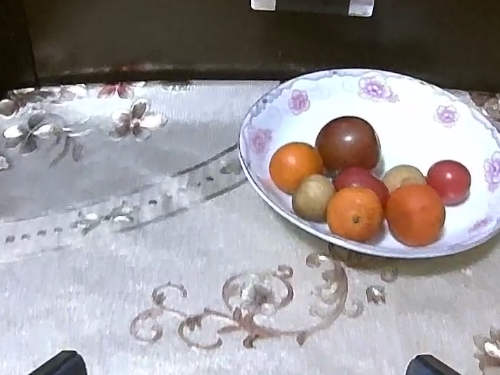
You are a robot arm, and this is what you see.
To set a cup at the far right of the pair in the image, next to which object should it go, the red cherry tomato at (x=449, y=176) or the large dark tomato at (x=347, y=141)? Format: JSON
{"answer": "the red cherry tomato"}
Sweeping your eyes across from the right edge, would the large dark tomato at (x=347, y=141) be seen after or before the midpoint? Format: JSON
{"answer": "before"}
